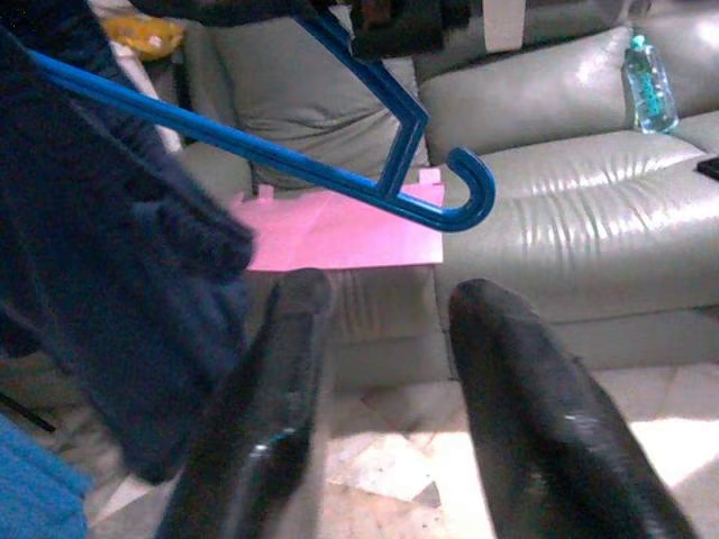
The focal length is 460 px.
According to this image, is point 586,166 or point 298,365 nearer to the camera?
point 298,365

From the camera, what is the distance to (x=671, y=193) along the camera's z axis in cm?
77.5

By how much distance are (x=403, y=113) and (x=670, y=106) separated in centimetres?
116.4

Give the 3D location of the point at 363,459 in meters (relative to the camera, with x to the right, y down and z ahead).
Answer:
(0.003, 0.408, 0.964)

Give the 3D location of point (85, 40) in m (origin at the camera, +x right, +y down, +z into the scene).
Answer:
(-0.127, -0.106, 0.206)

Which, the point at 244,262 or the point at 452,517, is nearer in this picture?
the point at 244,262

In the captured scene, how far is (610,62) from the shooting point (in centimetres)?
109.7

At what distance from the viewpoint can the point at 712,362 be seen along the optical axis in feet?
3.039

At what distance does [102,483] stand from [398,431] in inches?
28.57

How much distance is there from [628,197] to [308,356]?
0.897 meters

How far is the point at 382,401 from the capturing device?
3.525 feet

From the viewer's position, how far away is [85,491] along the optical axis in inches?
34.46

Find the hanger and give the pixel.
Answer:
[329,174]

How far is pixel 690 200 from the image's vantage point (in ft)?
2.464

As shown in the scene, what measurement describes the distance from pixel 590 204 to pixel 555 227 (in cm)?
8.6

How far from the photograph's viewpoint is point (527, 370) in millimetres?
64

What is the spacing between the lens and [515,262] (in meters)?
0.778

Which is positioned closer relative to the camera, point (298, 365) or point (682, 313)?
point (298, 365)
